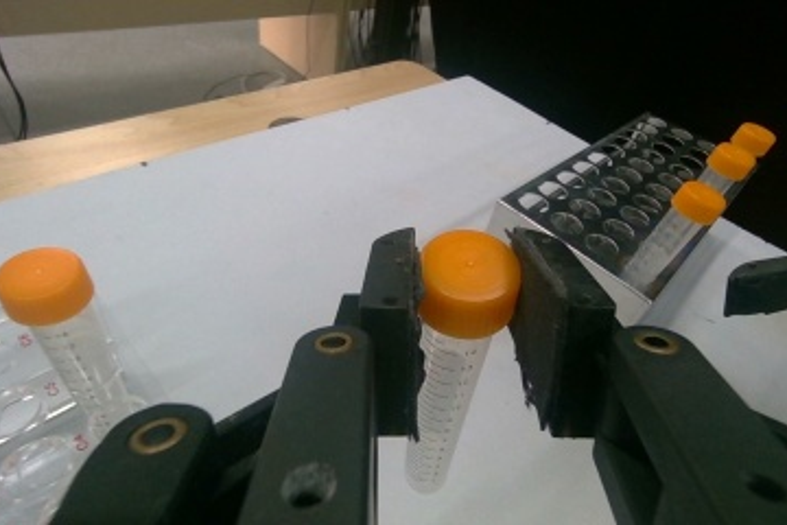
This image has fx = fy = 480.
If you tore the picture into two strips with a vertical tear separating the cap at (696,202) from the orange-capped tube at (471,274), which strip would the orange-capped tube be on, the left or right strip? -> Left.
Would the orange-capped tube need a longer hook than the cap at (696,202) to pull it in to the camera? -> No.
A box must be placed so both the orange-capped tube and the cap at (696,202) are to its left in the image. Which one should it sit just beside, the cap at (696,202) or the orange-capped tube? -> The cap.
Suppose you skip the orange-capped tube except when it is nearer the camera than the cap at (696,202). Do you skip the orange-capped tube? -> No.
